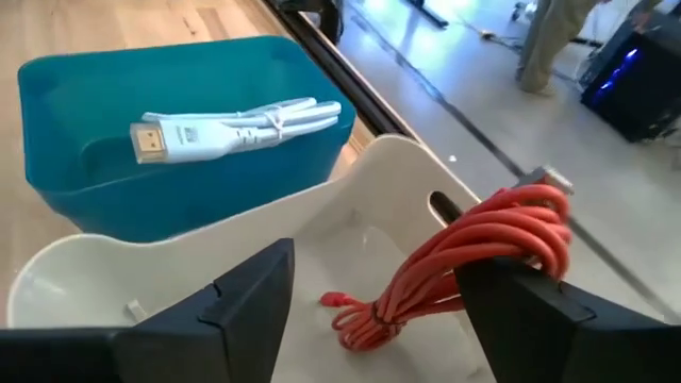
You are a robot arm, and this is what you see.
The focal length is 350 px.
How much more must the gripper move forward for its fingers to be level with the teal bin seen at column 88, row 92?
15.0 centimetres
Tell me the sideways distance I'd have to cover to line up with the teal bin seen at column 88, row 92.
Left: 19.1 centimetres
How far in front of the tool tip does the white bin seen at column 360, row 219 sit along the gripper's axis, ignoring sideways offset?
11.8 centimetres
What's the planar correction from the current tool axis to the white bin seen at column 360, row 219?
Left: 0.2 centimetres and down: 4.5 centimetres
